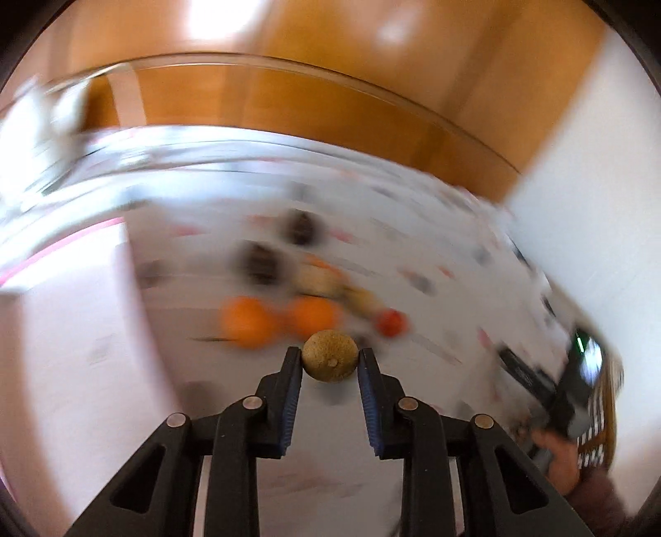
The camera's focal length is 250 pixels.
Question: If a flash went off at the camera, which object would its light reach last, the red fruit at [391, 323] or the small tan fruit at [329, 353]?
Answer: The red fruit

Question: If the red fruit at [391, 323] is going to bump into the large orange at [248, 323] by moving sideways, it has to move which way in the picture, left or right?
Answer: Left

Question: Rebuilding this photo as paper cutout layers, should the red fruit at [391, 323] be placed in front of the small tan fruit at [329, 353]?
Answer: No

Question: Suppose something hits the red fruit at [391, 323] on the side opposite the large orange at [248, 323]. Does the red fruit at [391, 323] move left or right in the image?
Answer: Left

